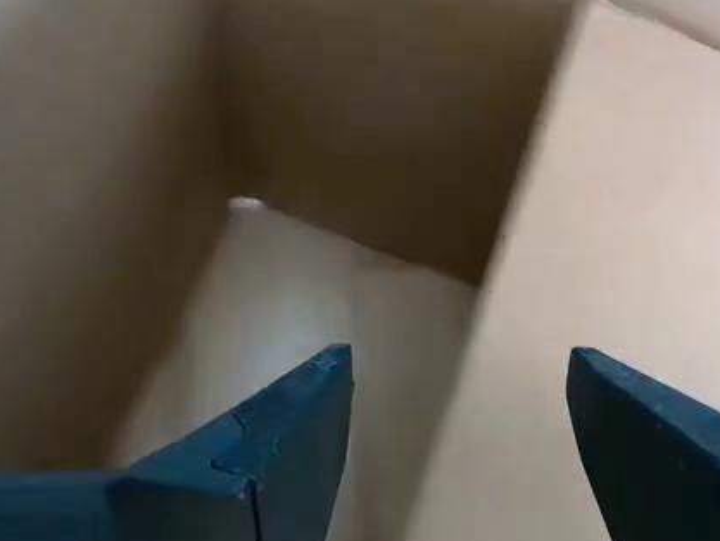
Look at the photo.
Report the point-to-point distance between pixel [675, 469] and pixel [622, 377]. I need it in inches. Approx. 0.8 in
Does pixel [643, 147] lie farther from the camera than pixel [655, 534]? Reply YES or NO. YES
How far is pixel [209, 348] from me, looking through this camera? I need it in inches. Approx. 14.6 in
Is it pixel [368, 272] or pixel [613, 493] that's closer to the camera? Pixel [613, 493]
